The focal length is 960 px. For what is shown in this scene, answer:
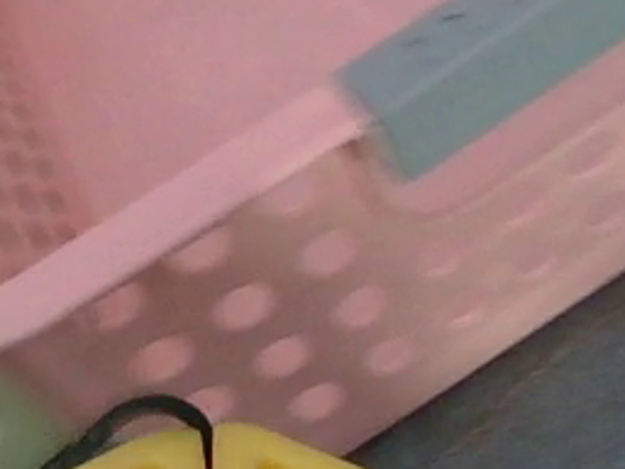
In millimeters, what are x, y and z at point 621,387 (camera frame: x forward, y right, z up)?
(174, 52, -25)

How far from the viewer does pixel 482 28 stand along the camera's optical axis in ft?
0.38

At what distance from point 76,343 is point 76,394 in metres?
0.01

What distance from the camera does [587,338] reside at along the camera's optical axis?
182 millimetres

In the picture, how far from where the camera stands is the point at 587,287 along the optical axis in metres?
0.18

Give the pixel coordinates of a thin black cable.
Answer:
(162, 404)

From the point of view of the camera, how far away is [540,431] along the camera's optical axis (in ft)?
0.57

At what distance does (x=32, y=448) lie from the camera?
0.20m

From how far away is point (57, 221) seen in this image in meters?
0.22

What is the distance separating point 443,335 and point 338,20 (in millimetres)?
120

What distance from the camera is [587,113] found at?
0.14 meters

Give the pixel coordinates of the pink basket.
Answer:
(152,194)

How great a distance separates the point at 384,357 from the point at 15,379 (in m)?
0.06

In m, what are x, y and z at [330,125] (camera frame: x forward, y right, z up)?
(0.116, 0.002, 0.013)

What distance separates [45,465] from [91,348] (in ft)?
0.28

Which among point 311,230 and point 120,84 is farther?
point 120,84

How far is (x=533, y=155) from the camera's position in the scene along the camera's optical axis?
142 millimetres

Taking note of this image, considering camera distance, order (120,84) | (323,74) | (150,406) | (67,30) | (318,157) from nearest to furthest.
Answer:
(318,157), (150,406), (323,74), (120,84), (67,30)

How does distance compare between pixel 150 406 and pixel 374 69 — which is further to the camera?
pixel 150 406
